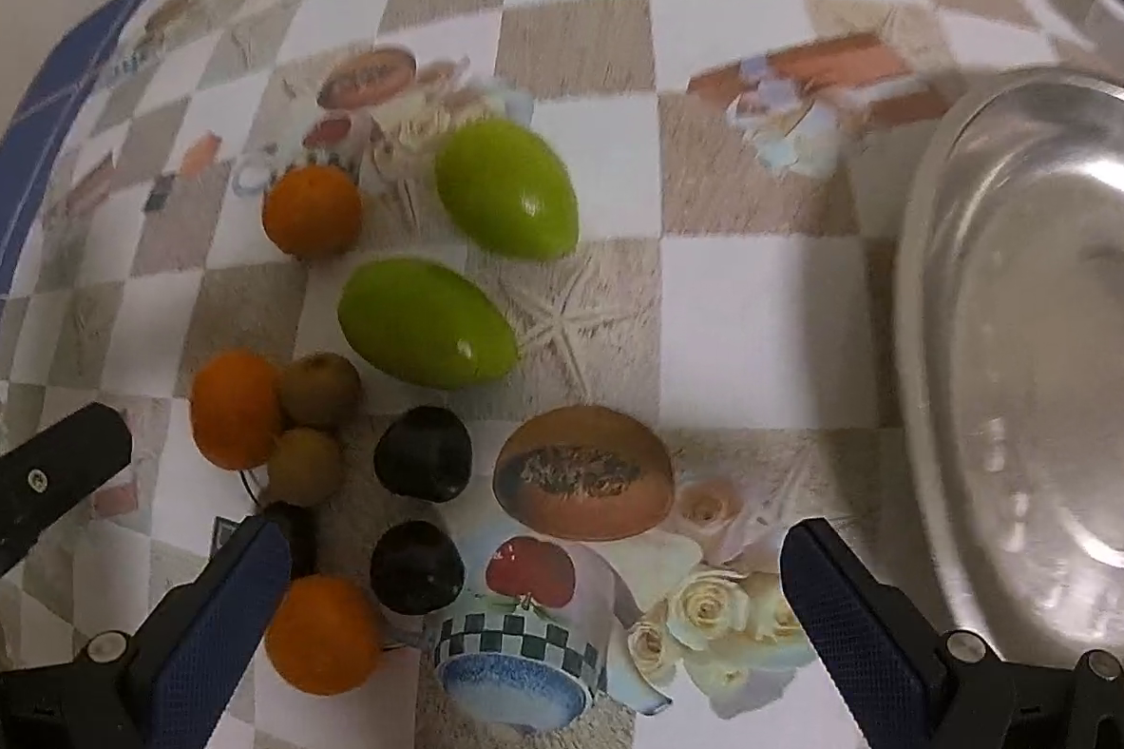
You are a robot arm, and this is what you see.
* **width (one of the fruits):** 4 cm
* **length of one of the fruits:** 6 cm
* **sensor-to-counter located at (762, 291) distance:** 17 cm
